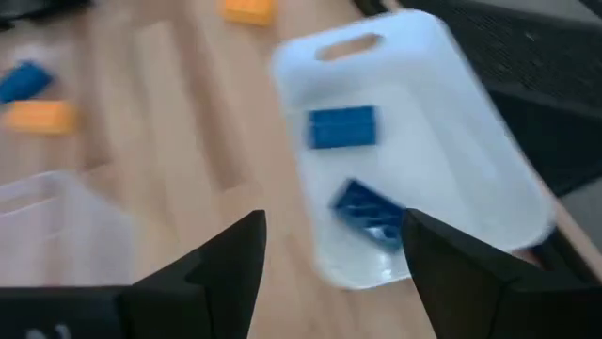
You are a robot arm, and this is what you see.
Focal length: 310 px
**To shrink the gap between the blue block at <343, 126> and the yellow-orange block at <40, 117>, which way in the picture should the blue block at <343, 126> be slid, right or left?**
Left

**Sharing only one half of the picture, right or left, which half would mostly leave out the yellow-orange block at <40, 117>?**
Right

